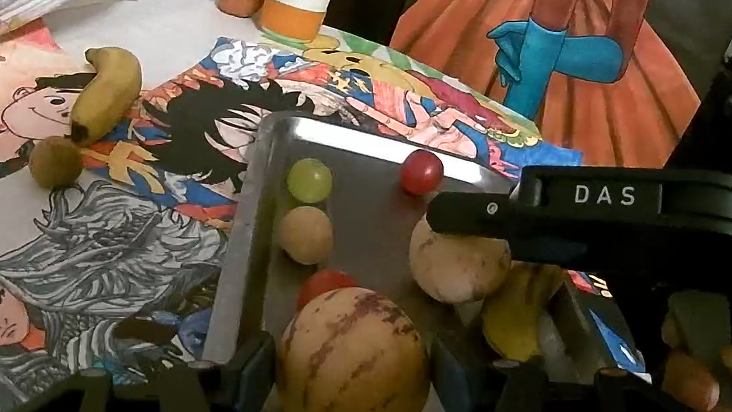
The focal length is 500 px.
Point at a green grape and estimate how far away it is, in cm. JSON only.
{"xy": [310, 180], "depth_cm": 28.1}
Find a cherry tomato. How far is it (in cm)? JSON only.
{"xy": [421, 172], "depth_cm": 33.0}
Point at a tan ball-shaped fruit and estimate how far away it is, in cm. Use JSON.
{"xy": [306, 233], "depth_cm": 23.4}
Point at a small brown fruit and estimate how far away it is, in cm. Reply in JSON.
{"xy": [55, 162], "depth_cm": 20.8}
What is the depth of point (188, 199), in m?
0.251
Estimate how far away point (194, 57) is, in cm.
42.9
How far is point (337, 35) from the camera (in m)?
0.643
